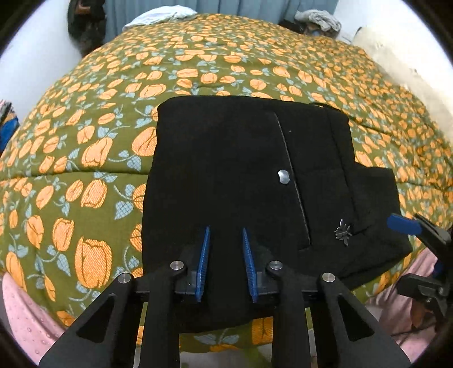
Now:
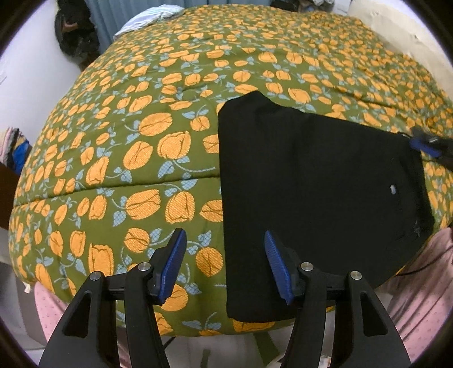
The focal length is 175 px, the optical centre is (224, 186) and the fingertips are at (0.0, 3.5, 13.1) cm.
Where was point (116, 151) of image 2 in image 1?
[123, 133]
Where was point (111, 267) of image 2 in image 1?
[107, 270]
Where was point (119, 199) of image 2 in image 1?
[123, 187]
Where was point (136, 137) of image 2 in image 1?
[149, 122]
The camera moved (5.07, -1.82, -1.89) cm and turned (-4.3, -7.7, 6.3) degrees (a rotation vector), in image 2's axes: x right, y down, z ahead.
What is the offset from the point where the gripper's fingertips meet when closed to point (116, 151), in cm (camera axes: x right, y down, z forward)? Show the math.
Same point in image 1: (123, 133)
Lens distortion: too large to triangulate
Estimated depth ~ 23.1 cm
Right of the camera ~ -16.8 cm
Down from the camera ~ -5.5 cm
From the fingertips = (right, down, depth) - fingertips = (-16.8, -5.5, 23.1) - (0.0, 3.5, 13.1) = (-16.8, -9.0, 10.0) cm
Between the fingers? no
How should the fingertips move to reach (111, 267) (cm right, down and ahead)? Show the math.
Same point in image 1: (107, 270)
Lens distortion: too large to triangulate
Estimated depth ~ 15.3 cm
Right of the camera ~ -12.9 cm
Down from the camera ~ 9.2 cm
From the fingertips = (right, down, depth) - fingertips = (-12.9, 9.2, 15.3) - (0.0, 3.5, 13.1) = (-12.9, 5.7, 2.2) cm
Between the fingers? no
